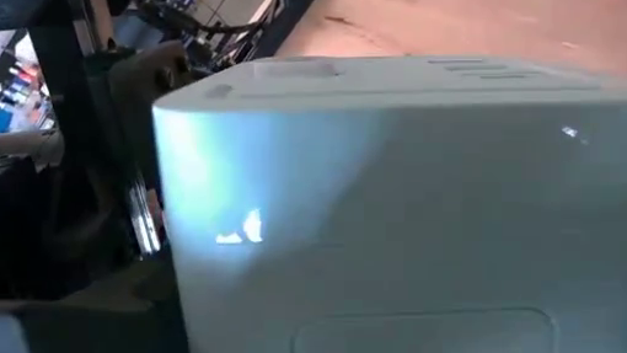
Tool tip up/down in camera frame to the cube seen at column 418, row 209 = up
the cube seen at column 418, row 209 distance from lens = 45 mm
